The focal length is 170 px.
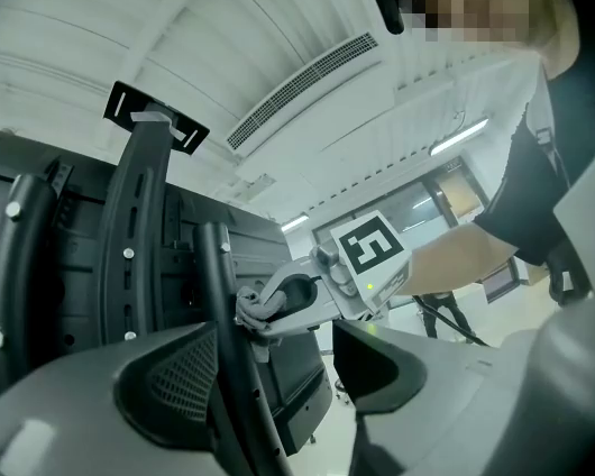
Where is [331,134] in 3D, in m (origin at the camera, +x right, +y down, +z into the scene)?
(0.341, -0.986, 1.472)

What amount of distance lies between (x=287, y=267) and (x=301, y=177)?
2460 mm

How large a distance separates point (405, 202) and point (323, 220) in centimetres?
178.8

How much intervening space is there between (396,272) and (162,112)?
482mm

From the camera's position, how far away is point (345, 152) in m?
2.231

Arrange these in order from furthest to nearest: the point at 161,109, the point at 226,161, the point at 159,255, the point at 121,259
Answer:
1. the point at 226,161
2. the point at 161,109
3. the point at 159,255
4. the point at 121,259

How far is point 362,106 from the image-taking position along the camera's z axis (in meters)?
1.236

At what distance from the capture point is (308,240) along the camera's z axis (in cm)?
379.5

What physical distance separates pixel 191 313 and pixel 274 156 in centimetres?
161.0

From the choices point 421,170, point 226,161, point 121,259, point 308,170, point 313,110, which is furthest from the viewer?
point 421,170

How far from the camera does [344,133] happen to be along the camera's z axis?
150.2 centimetres

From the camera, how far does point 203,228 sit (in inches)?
8.11

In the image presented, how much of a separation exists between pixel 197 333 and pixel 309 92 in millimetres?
1482

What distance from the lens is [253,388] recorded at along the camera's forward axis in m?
0.151

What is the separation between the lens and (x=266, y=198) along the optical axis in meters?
2.681

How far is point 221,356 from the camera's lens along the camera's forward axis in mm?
157

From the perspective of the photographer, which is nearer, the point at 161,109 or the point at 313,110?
the point at 161,109

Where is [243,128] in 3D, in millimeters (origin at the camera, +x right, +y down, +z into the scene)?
(-422, -894, 1189)

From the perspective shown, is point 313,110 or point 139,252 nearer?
point 139,252

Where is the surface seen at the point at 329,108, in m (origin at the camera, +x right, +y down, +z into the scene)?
(0.282, -1.055, 1.193)

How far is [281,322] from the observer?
0.177 metres

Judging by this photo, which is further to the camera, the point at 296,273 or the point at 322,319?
the point at 296,273

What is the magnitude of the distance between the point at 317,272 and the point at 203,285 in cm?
14.2
